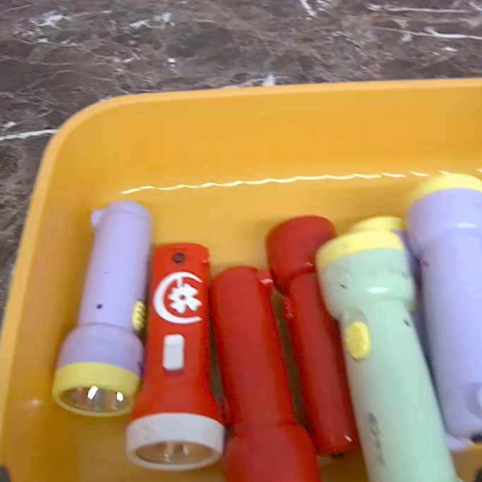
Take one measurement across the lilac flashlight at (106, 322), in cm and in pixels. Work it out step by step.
True span ≈ 12.1 cm
Endpoints: (90, 415), (128, 202)
Span in the image = √((128 - 90)² + (415 - 202)²) = 216 px
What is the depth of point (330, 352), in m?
0.247
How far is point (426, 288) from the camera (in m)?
0.237
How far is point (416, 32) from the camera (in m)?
0.477
